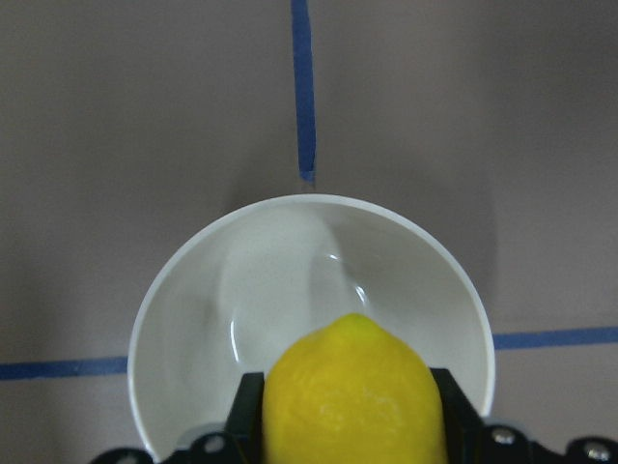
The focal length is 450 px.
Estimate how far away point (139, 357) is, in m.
0.196
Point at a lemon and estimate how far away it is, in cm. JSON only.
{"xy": [352, 396], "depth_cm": 12.3}
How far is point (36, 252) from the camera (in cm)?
25.1
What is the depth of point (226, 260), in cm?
23.5
